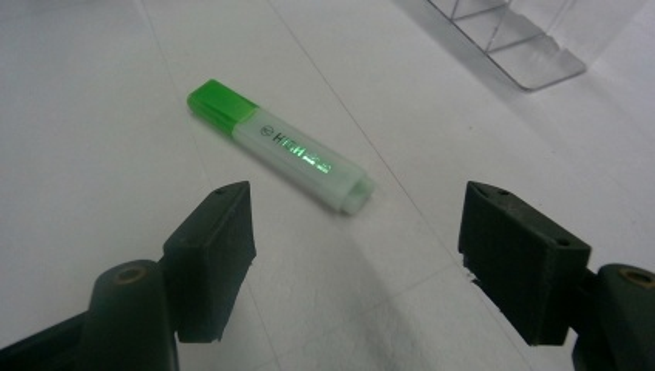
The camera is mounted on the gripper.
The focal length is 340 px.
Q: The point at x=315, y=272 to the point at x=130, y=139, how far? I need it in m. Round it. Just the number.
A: 0.13
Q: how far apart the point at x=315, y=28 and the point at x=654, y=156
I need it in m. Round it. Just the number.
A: 0.23
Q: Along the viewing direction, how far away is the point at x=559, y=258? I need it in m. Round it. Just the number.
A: 0.07
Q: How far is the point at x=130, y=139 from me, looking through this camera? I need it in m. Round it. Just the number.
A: 0.19
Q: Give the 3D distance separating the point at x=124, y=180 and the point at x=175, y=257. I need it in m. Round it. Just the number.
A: 0.14
